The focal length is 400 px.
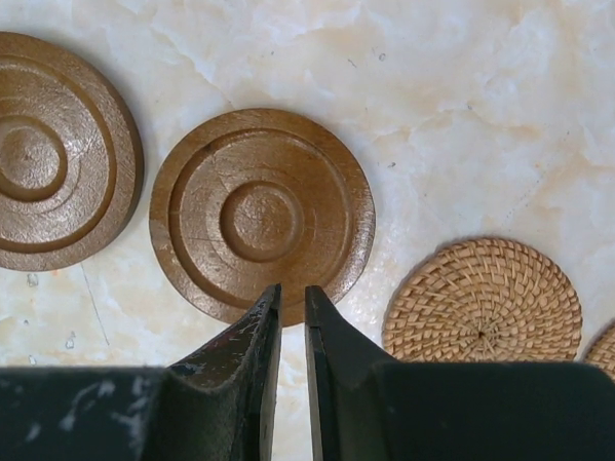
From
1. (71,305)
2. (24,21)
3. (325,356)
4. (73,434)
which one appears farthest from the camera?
(71,305)

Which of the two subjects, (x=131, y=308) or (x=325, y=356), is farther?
(x=131, y=308)

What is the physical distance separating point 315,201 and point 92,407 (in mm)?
168

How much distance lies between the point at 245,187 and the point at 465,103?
114mm

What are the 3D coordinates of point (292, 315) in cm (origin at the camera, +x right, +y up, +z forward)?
(-0.8, -4.4, 20.5)

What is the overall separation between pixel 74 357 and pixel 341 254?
0.157 m

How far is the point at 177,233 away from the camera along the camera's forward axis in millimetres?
195

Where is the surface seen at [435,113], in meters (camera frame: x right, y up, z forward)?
(0.063, 0.057, 0.197)

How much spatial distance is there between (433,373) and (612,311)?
0.248m

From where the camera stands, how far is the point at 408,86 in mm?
194

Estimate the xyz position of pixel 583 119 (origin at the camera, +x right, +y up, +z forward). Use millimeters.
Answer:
(138, 55, 200)

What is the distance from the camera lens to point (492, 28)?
190 millimetres

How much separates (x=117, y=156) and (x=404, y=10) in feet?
0.490

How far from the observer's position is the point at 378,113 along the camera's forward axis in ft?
0.644

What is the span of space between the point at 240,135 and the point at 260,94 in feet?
0.076

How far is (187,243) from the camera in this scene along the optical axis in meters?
0.196

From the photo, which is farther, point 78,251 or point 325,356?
point 78,251

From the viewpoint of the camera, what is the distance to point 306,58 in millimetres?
190

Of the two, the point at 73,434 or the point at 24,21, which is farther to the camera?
the point at 24,21

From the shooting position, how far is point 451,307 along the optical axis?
0.213 m

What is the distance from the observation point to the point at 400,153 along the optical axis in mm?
200

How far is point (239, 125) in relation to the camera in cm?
18.4

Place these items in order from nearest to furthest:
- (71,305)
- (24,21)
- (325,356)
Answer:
(325,356) → (24,21) → (71,305)
